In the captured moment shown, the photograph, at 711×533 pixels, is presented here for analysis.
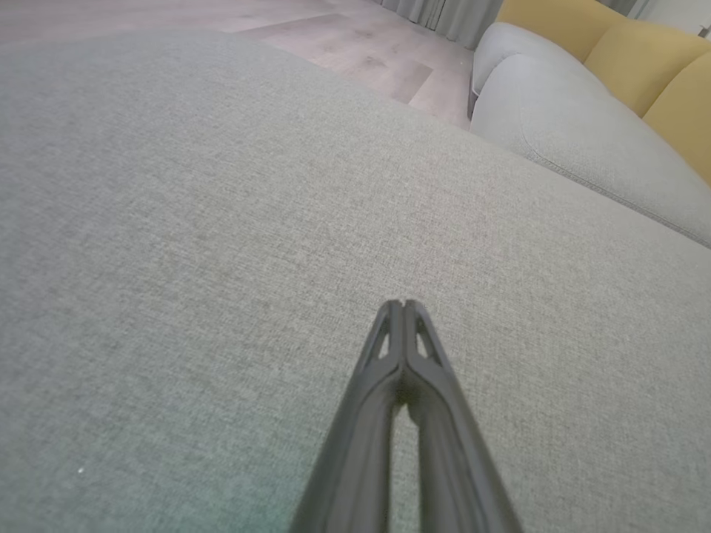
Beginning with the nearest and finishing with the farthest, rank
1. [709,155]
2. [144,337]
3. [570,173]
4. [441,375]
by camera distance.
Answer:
1. [441,375]
2. [144,337]
3. [570,173]
4. [709,155]

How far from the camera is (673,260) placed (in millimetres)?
278

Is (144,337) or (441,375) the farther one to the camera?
(144,337)

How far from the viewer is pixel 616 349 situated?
179 mm

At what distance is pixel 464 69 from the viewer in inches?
93.90

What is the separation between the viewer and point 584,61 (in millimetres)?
2183

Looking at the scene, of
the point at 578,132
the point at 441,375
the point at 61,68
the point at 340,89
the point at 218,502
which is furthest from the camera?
the point at 578,132

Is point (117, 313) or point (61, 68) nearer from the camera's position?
point (117, 313)

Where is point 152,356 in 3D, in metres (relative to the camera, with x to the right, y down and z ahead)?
(-0.068, 0.031, 0.129)

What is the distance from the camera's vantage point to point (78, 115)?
209mm

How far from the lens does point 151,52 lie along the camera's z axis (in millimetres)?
300

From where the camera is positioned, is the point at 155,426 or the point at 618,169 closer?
the point at 155,426

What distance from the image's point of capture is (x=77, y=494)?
10.1 cm

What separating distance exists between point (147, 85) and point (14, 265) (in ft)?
0.534

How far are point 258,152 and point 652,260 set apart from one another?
305mm

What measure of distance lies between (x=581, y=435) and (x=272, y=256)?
157mm

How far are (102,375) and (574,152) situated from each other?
65.8cm

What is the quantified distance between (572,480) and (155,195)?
8.57 inches

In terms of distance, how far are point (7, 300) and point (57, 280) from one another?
0.050 feet

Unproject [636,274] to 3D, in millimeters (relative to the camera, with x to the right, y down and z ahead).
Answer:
(204, 5, 238)

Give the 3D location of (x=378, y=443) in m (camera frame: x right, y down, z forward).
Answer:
(0.004, 0.031, 0.063)

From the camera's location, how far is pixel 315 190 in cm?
20.8

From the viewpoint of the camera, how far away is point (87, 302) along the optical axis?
0.136 metres
